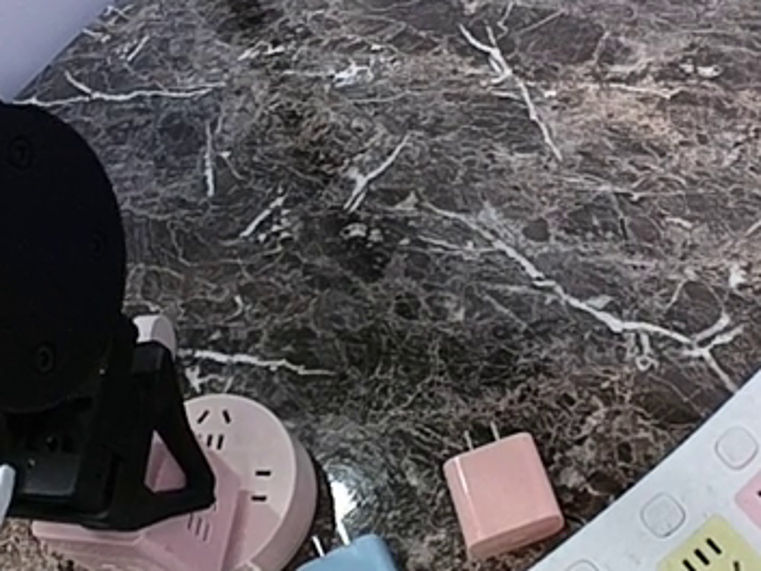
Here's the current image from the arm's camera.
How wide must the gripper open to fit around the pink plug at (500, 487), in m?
Best guess: 0.040 metres.
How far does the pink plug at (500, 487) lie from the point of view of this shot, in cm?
Roughly 29.6 centimetres from the viewpoint.
